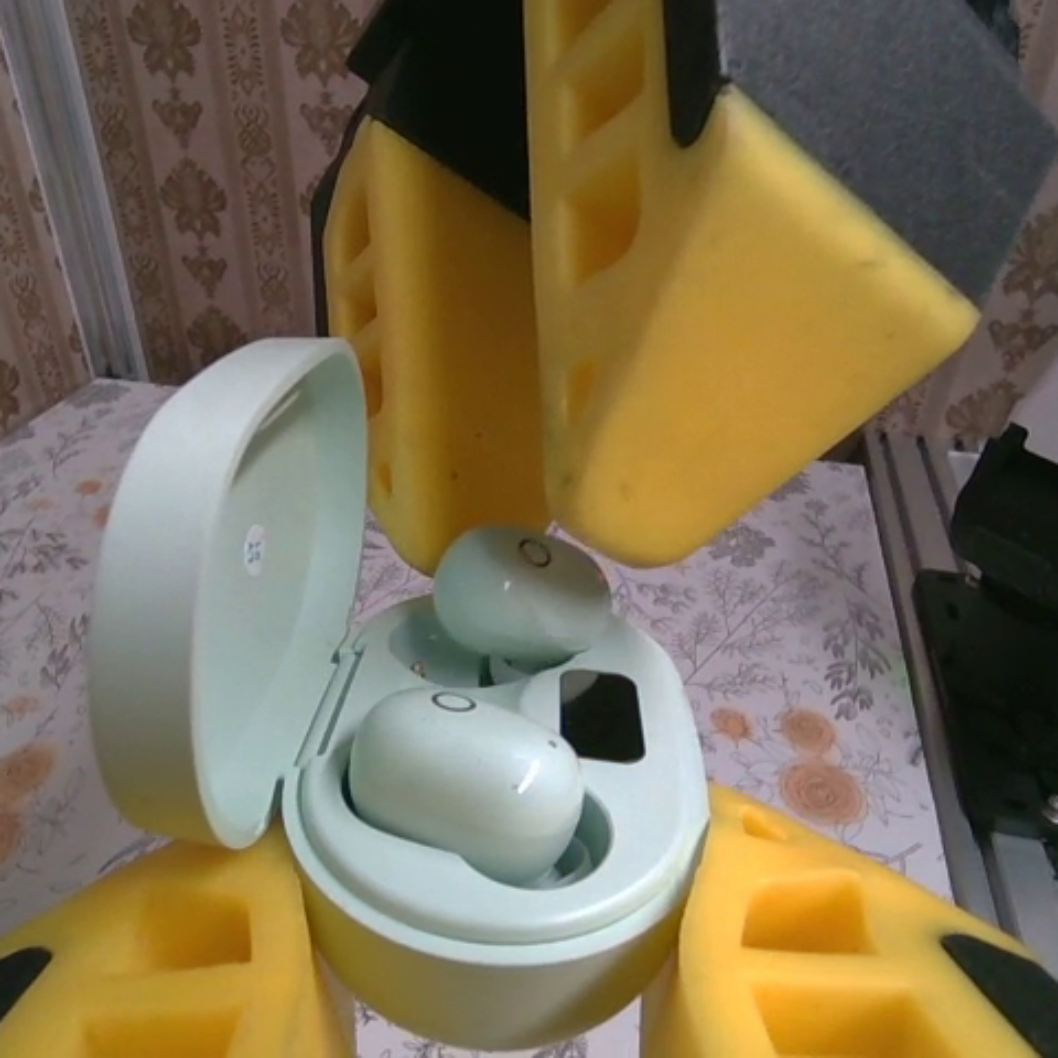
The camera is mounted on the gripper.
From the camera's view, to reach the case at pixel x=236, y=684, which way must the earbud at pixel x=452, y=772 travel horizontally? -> Left
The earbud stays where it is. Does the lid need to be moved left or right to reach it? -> Right
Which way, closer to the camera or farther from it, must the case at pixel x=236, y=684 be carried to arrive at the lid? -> Closer
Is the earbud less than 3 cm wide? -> Yes
